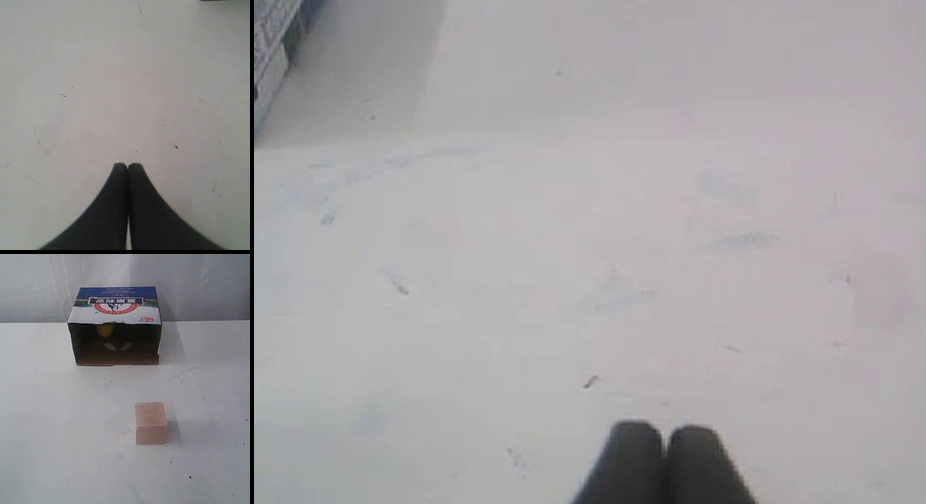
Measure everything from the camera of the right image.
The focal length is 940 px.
Query: What's farther from the viewpoint: pixel (882, 103) or pixel (483, 29)?
Result: I'd go with pixel (483, 29).
Query: I'd like the distance from the camera to pixel (604, 486). Answer in centimeters.
Result: I'd estimate 9.9 cm.
Query: Tell me the distance from the viewpoint to pixel (812, 115). Answer in centimeters.
Result: 42.6 cm or so.
Query: Which lies at the greater depth: pixel (582, 74) or pixel (323, 219)?
Result: I'd go with pixel (582, 74).
Query: Does the gap between the lens and pixel (555, 151) exceed 20 cm? (yes/no)
Result: Yes
Query: Please determine how far apart pixel (882, 103) and pixel (812, 115) are. Answer in centimeters.
Result: My estimate is 3.5 cm.
Query: what's the real distance pixel (483, 29) to pixel (555, 151)
Answer in centimeters.
Result: roughly 15.2 cm
